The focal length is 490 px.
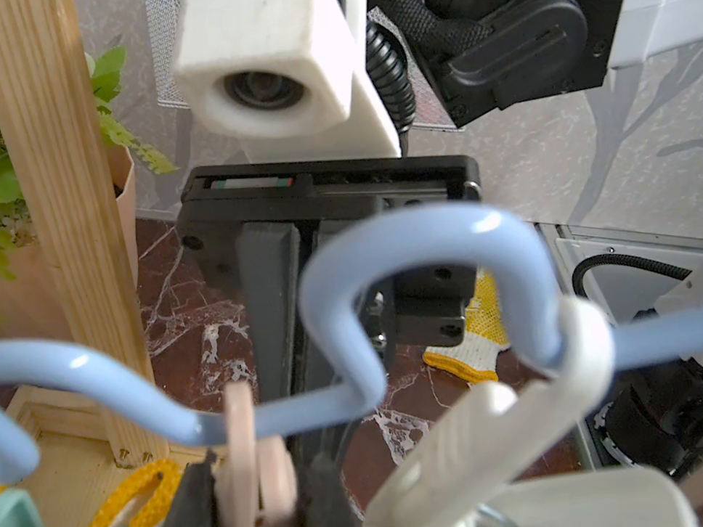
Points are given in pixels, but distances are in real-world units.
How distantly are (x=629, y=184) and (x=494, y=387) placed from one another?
74.4 cm

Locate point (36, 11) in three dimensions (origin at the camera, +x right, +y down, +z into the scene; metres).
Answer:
(-0.133, -0.100, 0.178)

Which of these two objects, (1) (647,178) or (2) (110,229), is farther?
(1) (647,178)

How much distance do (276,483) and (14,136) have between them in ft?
0.738

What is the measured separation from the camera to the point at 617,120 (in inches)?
26.26

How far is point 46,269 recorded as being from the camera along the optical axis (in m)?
0.371

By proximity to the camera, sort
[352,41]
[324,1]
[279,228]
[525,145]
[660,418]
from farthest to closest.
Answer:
[525,145] > [660,418] > [279,228] > [352,41] > [324,1]

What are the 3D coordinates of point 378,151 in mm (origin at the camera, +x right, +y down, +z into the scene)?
(7, -34, 159)

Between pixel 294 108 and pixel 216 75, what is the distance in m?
0.021

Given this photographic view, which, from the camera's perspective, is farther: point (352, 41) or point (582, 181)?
point (582, 181)

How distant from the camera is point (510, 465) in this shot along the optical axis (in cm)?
7.8

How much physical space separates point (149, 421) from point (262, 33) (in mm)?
66

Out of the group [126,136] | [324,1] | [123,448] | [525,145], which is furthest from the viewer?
[525,145]

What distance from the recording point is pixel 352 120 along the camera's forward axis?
0.137 m

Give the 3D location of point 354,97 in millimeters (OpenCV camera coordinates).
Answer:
(0, -40, 124)

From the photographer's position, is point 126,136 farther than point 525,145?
No

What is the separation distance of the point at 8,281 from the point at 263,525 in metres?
0.390

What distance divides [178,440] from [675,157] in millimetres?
784

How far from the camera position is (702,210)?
76.1 cm

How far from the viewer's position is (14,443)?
6.5cm

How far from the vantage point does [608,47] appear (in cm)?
21.6

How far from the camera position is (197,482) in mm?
87

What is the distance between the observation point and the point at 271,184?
6.45 inches
